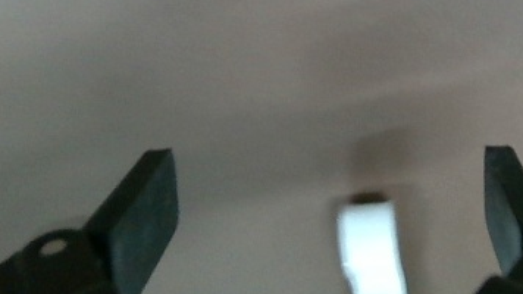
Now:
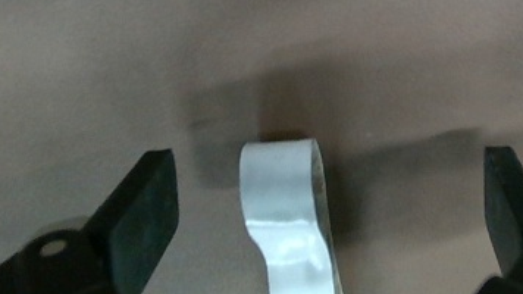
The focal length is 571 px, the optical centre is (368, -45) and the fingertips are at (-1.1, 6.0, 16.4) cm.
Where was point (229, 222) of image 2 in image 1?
[327, 267]
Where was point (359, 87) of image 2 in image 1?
[422, 151]
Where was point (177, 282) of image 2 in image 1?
out of view
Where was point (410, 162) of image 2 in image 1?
[461, 211]
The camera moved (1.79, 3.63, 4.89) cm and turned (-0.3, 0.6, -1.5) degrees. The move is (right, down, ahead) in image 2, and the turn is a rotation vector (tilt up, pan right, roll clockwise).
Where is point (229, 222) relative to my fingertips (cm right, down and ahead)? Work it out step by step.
Match in image 1: (327, 267)
Lens distortion: small
With the camera's turn undone = (327, 267) rotated by (0.3, -0.6, 1.5) degrees = (313, 262)
Shift in x = 313 - 229 = 84 px
Pixels from centre = 313 - 368 = -55 px
Depth = (focal length * move right - pixels from centre * move ahead) / shift = (571 * 1.79 - (-55) * 4.89) / 84 = (1022.09 - (-268.95)) / 84 = 1291.04 / 84 = 15.4 cm
Right of the camera = (x - centre x) * depth / focal length = (229 - 368) * 15.4 / 571 = -3.7 cm
Down from the camera = (y - centre y) * depth / focal length = (222 - (-45)) * 15.4 / 571 = 7.2 cm
Offset = (right, down, depth) - fingertips = (-3.7, 7.2, 15.4) - (-1.1, 6.0, 16.4) = (-2.6, 1.2, -1.0) cm
Is that point where the fingertips would close? maybe
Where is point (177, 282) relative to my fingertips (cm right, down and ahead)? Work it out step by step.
Match in image 1: out of view, so can't triangulate
Depth by eye: about 16.4 cm
Right of the camera: about -5.6 cm
Down from the camera: about 9.5 cm
Offset = (right, down, depth) - fingertips = (-5.6, 9.5, 16.4) - (-1.1, 6.0, 16.4) = (-4.5, 3.5, 0.0) cm
Is that point where the fingertips would close? no
